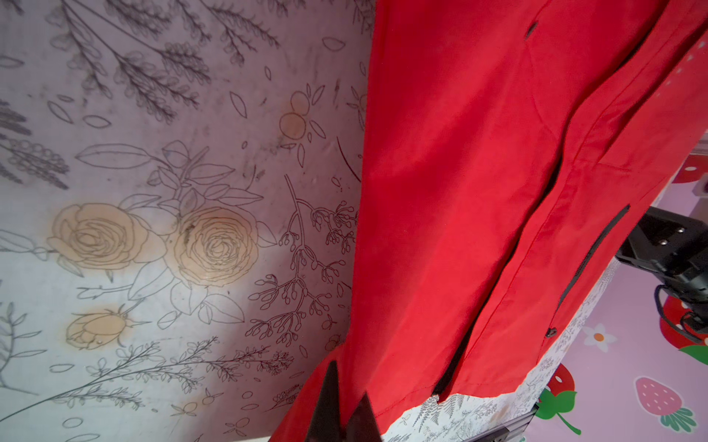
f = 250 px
Q: camera to the bare bench @ (153, 229) distance pls
A: about 4.1 inches
Q: Any idea how far the bare bench @ (153, 229) is from point (523, 416)?
A: about 32.8 inches
Q: Camera-to-point (627, 261) range?
A: about 12.9 inches
Q: How far is point (240, 30) from me, looking through this camera?
A: about 3.8 inches
Q: How far off is point (554, 87) from whoever took this picture?
A: about 6.1 inches
Q: Quick one: depth of point (233, 302)?
A: about 5.2 inches
